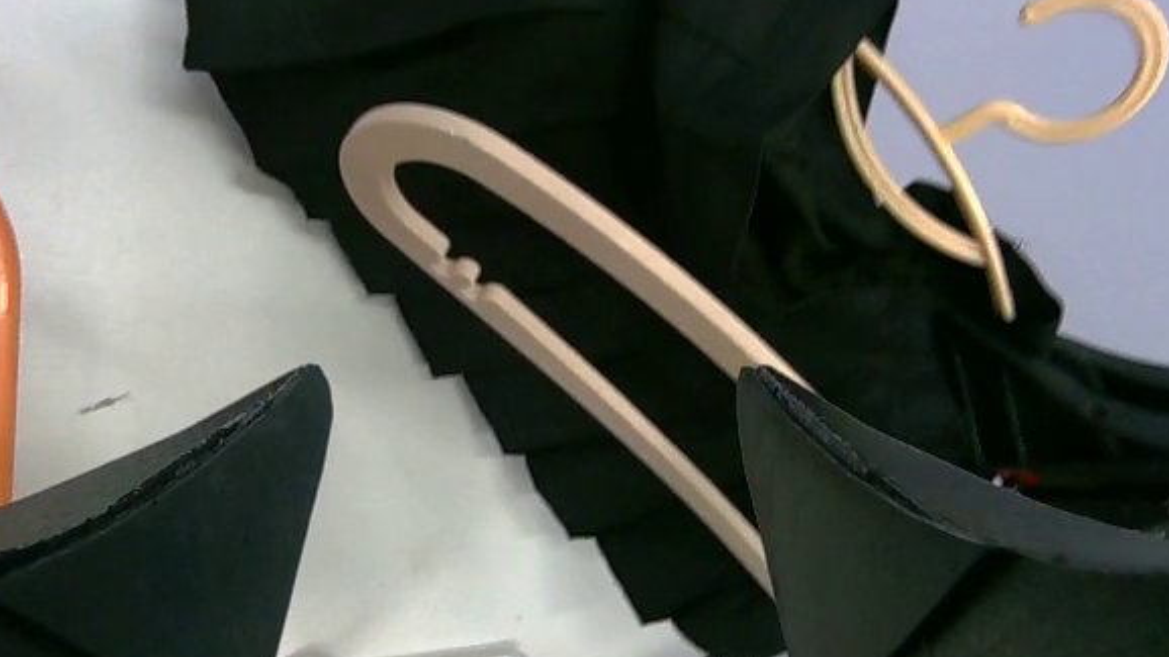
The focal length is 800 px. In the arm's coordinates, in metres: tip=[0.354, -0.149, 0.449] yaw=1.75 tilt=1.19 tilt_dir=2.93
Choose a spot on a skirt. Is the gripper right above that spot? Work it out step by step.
Skirt: at (526, 21)
Where the gripper would land: (53, 397)
Offset right in the picture ≈ 0.094 m
Offset up in the picture ≈ 0.151 m
Picture right, in the arm's axes = (cos(yaw), sin(yaw)) = (cos(1.75), sin(1.75)) = (-0.178, 0.984)
Picture up, in the arm's axes = (-sin(yaw), cos(yaw)) = (-0.984, -0.178)
Move = offset right × picture right + offset up × picture up = 0.094 × (-0.178, 0.984) + 0.151 × (-0.984, -0.178) = (-0.165, 0.066) m
New position = tip + move = (0.354, -0.149) + (-0.165, 0.066) = (0.189, -0.083) m
Length of the move = √((-0.165)² + 0.066²) = 0.178 m
Lined up (within 0.02 m)? 0.178 ≥ 0.02, so no
